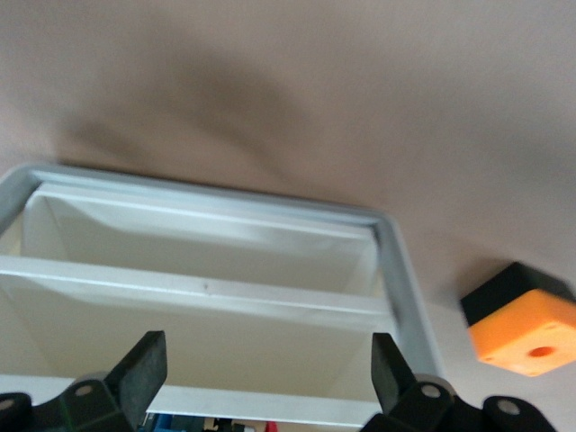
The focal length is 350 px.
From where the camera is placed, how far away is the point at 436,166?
0.253 m

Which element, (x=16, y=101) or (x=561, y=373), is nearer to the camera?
(x=16, y=101)

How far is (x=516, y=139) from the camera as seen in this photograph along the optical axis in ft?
0.773

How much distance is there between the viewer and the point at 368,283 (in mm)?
276

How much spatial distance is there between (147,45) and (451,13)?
172 mm

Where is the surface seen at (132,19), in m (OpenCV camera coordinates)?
(-0.089, -0.113, 0.194)

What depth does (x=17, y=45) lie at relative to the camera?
20.6cm

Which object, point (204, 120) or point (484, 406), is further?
point (204, 120)

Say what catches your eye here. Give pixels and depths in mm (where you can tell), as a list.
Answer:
- red button [271,427]
- drawer [226,400]: 169 mm

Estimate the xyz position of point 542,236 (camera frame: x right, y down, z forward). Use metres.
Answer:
(0.216, 0.014, 0.296)

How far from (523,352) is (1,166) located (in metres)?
0.461

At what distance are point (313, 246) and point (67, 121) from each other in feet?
0.655

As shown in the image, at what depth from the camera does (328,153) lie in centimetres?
24.9

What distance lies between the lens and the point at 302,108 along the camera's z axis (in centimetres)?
22.7

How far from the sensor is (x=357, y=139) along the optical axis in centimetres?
24.1

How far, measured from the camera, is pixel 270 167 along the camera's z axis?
0.260 meters

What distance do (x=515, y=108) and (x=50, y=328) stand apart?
33.9 centimetres

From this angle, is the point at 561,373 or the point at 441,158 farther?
the point at 561,373
